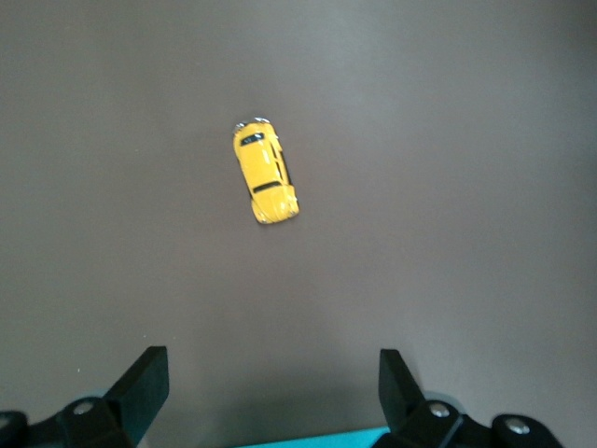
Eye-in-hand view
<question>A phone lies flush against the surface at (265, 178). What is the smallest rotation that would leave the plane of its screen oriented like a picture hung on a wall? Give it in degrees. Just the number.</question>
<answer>85</answer>
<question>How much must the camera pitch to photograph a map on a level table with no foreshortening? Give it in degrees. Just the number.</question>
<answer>6</answer>
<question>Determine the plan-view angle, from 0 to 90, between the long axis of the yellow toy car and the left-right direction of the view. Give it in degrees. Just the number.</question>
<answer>73</answer>
